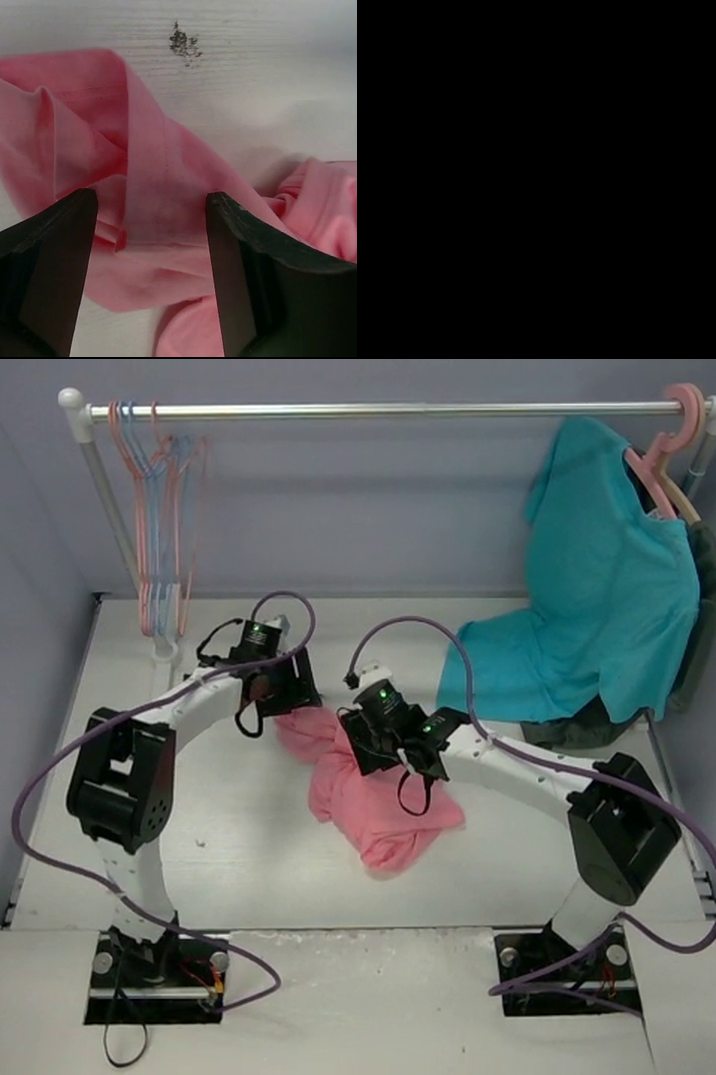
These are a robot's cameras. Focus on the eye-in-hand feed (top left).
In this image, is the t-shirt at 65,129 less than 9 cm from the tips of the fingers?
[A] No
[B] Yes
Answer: B
